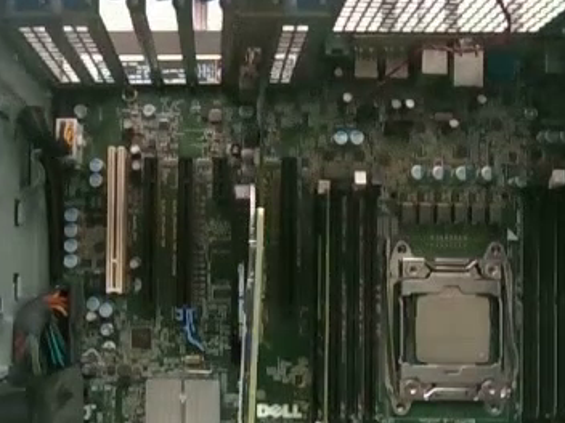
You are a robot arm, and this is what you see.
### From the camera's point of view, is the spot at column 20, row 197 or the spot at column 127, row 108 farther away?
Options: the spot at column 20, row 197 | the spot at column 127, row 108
the spot at column 127, row 108

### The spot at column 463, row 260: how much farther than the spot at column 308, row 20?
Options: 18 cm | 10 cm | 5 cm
10 cm

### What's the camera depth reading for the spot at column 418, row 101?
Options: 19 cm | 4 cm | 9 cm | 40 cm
40 cm

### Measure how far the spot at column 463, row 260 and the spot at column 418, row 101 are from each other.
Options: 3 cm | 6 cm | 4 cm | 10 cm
10 cm

